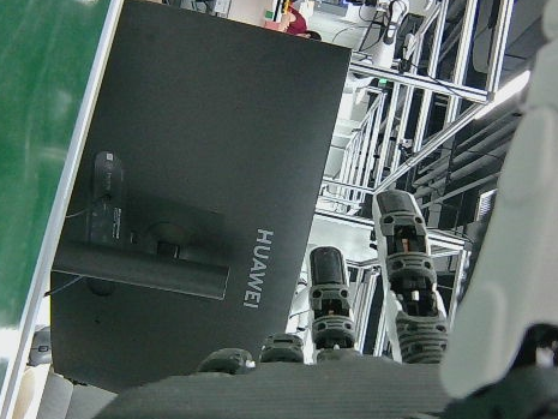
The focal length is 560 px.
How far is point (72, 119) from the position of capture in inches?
9.50

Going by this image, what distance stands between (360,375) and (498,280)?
35 mm

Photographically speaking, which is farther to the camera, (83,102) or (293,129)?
(293,129)

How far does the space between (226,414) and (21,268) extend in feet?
0.55

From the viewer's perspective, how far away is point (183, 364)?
0.74 m

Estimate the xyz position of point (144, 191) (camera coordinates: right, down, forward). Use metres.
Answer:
(-0.158, -0.021, 0.660)

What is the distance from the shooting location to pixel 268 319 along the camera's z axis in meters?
0.69

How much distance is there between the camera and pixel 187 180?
0.64 meters

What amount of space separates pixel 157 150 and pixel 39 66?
446 millimetres

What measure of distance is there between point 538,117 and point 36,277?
0.725ft

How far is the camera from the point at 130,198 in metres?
0.67

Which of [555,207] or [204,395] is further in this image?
[204,395]

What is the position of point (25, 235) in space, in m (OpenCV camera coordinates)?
(-0.099, 0.010, 0.220)

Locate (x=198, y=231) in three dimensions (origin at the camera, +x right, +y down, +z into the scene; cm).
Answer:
(-9.5, 2.6, 66.0)

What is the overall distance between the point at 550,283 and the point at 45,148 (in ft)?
0.65

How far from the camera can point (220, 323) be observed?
2.300ft

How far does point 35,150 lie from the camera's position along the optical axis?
0.21 metres

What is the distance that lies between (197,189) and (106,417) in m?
0.56

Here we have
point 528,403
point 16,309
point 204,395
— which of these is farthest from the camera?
point 16,309

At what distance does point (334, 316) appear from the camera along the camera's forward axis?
0.737 feet

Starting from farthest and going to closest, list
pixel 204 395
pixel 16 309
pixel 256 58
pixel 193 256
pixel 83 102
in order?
pixel 193 256 > pixel 256 58 > pixel 83 102 > pixel 16 309 > pixel 204 395

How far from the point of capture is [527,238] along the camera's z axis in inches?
2.81

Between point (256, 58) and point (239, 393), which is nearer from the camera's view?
point (239, 393)
